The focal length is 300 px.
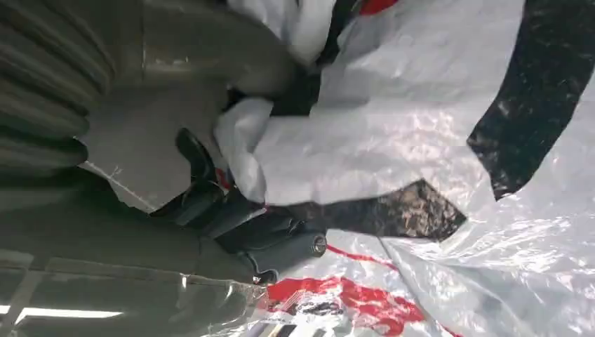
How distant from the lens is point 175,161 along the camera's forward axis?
316 millimetres

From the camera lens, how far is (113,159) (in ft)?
0.886

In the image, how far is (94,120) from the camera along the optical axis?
0.248 metres

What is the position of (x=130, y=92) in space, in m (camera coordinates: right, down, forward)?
(-0.144, -0.068, 0.260)

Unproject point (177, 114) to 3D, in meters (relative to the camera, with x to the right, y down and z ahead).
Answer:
(-0.117, -0.054, 0.296)

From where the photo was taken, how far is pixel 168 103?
0.934ft

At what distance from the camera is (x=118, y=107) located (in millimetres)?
256

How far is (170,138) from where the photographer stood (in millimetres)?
301

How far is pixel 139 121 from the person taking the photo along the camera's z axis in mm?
272

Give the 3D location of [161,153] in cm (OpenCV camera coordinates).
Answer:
(-13.6, -1.7, 30.0)

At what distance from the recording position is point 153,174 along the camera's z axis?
0.305 meters

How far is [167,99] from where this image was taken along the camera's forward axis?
282mm
